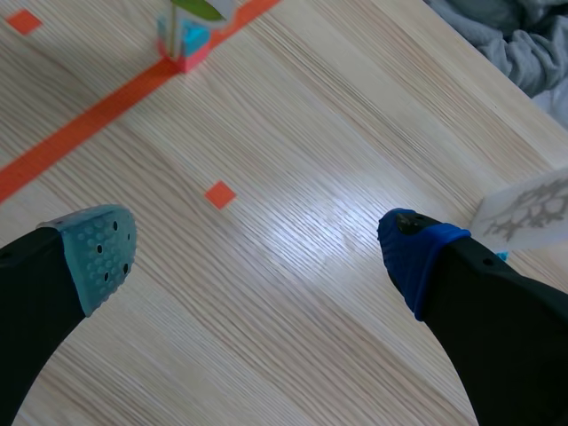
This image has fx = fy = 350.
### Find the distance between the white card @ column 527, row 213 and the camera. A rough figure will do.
approx. 30cm

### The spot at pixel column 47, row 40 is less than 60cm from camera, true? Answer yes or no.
yes

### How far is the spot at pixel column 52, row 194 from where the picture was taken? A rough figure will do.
approx. 25cm

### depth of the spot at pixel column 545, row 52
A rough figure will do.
approx. 62cm

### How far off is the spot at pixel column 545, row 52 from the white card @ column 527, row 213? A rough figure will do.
approx. 50cm

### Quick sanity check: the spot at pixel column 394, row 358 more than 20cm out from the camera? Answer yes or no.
yes

